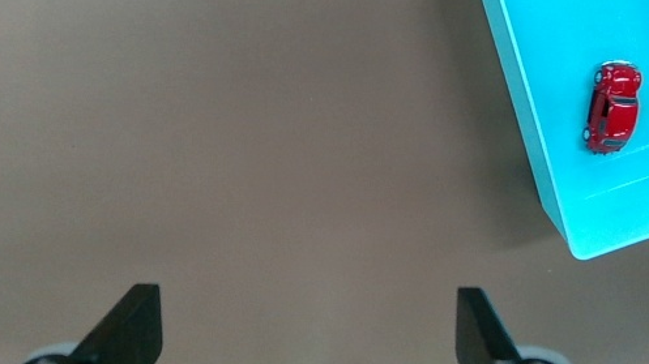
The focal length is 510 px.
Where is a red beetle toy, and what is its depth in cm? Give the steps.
Pixel: (613, 108)
Opposite edges: (605, 152), (623, 63)
Size in the image = sqrt((623 - 605)**2 + (152 - 63)**2) = 91 px
Real size ~ 10.0 cm
Distance = focal length * real size / size in the image = 510 * 10.0 / 91 = 56.0 cm
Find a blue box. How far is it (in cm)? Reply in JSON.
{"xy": [519, 89], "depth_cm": 51.2}
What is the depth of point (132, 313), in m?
0.132
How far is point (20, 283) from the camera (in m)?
0.609
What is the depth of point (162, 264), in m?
0.605
